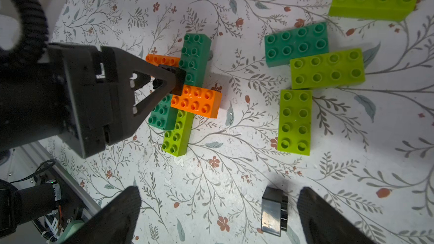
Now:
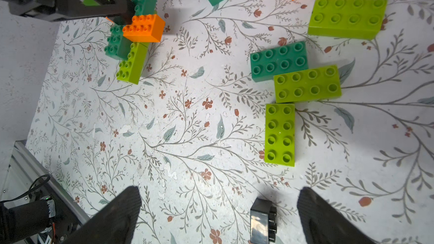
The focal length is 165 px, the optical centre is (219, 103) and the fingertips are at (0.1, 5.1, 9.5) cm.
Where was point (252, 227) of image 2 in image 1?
[263, 216]
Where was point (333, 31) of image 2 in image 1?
[358, 11]
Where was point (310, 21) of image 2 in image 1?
[333, 0]
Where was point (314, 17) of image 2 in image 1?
out of view
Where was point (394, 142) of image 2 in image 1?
[418, 132]
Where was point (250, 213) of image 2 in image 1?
[261, 201]
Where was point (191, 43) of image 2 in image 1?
[199, 26]
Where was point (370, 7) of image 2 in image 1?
out of view
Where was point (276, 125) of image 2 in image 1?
[291, 112]
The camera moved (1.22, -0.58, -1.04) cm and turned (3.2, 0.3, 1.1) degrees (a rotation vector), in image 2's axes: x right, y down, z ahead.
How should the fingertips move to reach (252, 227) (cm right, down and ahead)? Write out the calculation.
In image 1: (263, 216)
Lens distortion: small
Corrected for the turn = (263, 216) rotated by (-3.2, -0.3, -1.1) degrees = (266, 229)
Parallax in x = 266 - 252 = 14 px
Pixels from centre = 266 - 219 = 47 px
Depth = (focal length * move right - pixels from centre * move ahead) / parallax = (165 * 1.22 - 47 * (-1.04)) / 14 = (201.3 - (-48.88)) / 14 = 250.18 / 14 = 17.9 cm
Right of the camera: about 3.6 cm
Down from the camera: about 12.6 cm
From the fingertips = (right, down, depth) - fingertips = (3.6, 12.6, 17.9) - (0.1, 5.1, 9.5) = (3.5, 7.5, 8.4) cm
If I closed now, would that point be between the fingertips? no
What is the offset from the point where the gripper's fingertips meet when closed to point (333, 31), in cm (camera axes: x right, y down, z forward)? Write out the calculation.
In image 1: (358, 11)
Lens distortion: small
Corrected for the turn = (358, 11) rotated by (-3.2, -0.3, -1.1) degrees = (351, 21)
Parallax in x = 351 - 333 = 18 px
Pixels from centre = 351 - 219 = 132 px
Depth = (focal length * move right - pixels from centre * move ahead) / parallax = (165 * 1.22 - 132 * (-1.04)) / 18 = (201.3 - (-137.28)) / 18 = 338.58 / 18 = 18.8 cm
Right of the camera: about 13.0 cm
Down from the camera: about -7.6 cm
From the fingertips = (right, down, depth) - fingertips = (13.0, -7.6, 18.8) - (0.1, 5.1, 9.5) = (12.9, -12.7, 9.3) cm
If I closed now, would that point be between the fingertips? no
